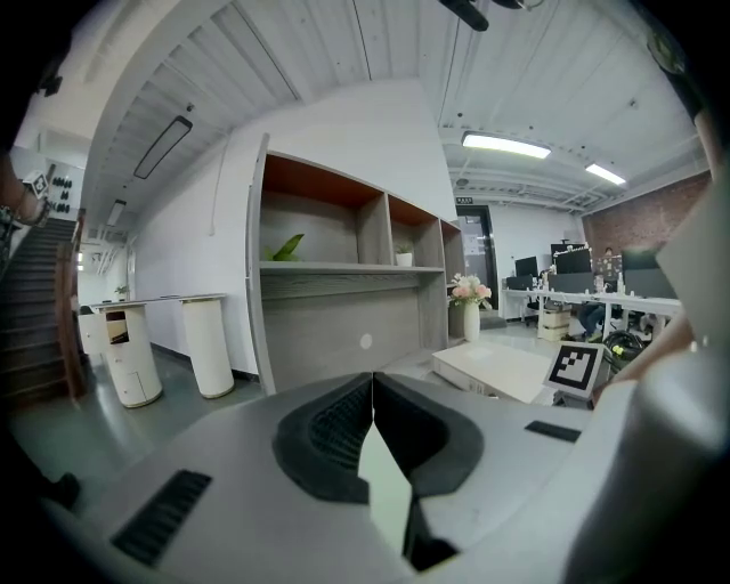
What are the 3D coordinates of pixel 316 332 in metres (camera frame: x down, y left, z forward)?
(0.111, 0.136, 0.435)

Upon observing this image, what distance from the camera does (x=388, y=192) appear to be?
441mm

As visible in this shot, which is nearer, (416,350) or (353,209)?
(353,209)

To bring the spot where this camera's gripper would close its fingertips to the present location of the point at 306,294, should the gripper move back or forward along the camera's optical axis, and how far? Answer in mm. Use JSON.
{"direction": "forward", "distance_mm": 301}

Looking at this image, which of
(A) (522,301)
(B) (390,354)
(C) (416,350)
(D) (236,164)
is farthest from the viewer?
(A) (522,301)

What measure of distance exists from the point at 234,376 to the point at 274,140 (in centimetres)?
208.9

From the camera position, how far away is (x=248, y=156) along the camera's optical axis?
1.14 meters

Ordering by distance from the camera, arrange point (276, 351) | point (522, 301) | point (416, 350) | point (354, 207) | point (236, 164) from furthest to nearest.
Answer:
point (522, 301), point (236, 164), point (416, 350), point (354, 207), point (276, 351)

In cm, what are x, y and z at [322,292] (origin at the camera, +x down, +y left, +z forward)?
(0.5, 12.0, 44.0)

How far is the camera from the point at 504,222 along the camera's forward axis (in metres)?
3.10

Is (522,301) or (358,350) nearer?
(358,350)

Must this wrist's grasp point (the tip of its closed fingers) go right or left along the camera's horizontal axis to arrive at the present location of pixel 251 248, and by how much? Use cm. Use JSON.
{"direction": "left", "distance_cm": 19.0}

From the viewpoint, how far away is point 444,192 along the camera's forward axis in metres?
0.91

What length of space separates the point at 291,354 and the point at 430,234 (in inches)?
25.45

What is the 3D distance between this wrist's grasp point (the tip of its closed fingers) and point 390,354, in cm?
54.6

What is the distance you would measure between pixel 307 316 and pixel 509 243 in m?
4.37

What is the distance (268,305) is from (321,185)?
30.8 centimetres

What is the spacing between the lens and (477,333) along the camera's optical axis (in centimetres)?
71.7

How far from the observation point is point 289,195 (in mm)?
390

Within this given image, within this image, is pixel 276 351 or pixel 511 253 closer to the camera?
pixel 276 351

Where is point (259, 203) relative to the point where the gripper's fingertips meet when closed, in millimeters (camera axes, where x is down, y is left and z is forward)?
(-196, 186, 128)

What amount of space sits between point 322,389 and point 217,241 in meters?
1.78

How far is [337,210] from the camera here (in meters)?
0.48

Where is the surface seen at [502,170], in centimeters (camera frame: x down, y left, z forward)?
(-203.8, -227.4, 211.8)

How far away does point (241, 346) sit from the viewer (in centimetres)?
116.3

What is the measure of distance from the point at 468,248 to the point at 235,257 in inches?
156.93

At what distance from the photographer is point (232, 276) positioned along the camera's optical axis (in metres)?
1.17
